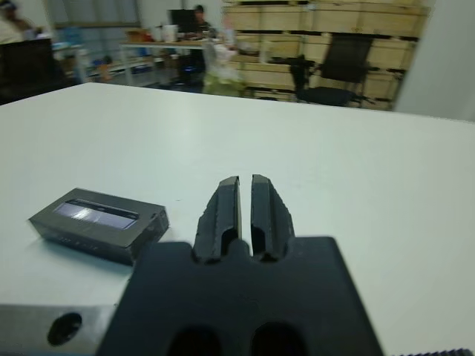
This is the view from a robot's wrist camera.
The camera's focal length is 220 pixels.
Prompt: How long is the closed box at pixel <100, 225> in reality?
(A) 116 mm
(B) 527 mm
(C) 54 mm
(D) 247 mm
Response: (A) 116 mm

